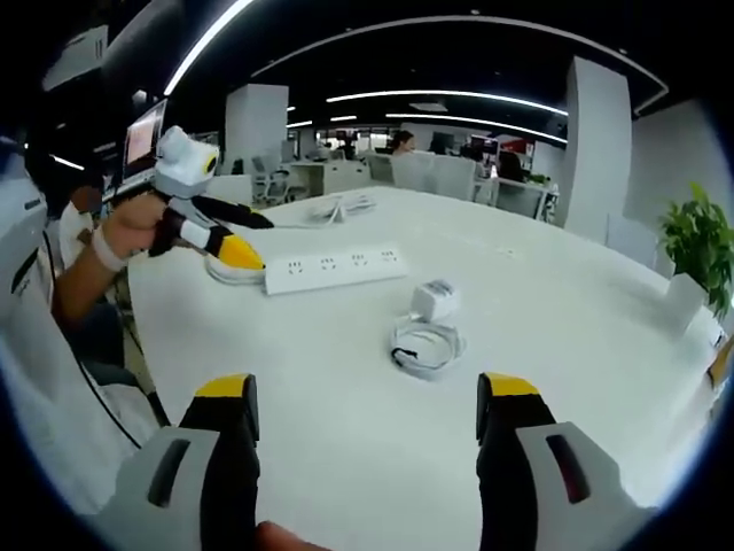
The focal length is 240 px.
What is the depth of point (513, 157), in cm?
151.0
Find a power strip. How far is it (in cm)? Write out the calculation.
Position in the image: (310, 272)
Edge pixels: (265, 278), (403, 260)
Span in pixels = sqrt((403 - 265)**2 + (278 - 260)**2) = 139 px
Physical span ~ 20.0 cm
Distance from the camera = focal length * physical span / span in pixels = 240 * 20.0 / 139 = 34.5 cm
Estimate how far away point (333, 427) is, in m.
0.156
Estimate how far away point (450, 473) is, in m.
0.119
